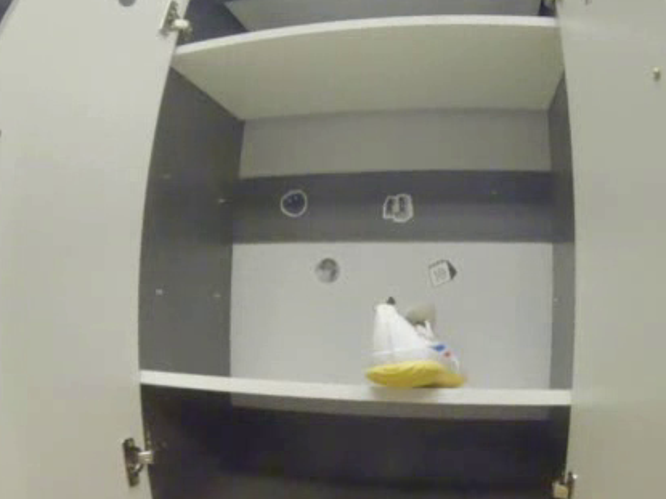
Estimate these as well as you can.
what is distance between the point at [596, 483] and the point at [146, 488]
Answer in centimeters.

about 46.5 centimeters

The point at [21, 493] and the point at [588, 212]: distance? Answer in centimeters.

about 55.6 centimeters

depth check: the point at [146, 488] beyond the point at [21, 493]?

yep

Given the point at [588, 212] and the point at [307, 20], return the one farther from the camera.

the point at [307, 20]

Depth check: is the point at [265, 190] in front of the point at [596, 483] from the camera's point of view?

nope

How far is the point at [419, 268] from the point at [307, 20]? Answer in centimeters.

about 49.9 centimeters

